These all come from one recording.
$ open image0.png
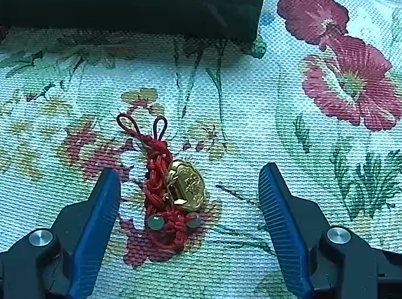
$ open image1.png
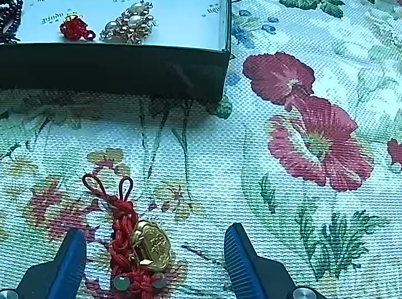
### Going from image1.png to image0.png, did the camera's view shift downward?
yes

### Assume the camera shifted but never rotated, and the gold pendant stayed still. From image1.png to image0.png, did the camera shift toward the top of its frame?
no

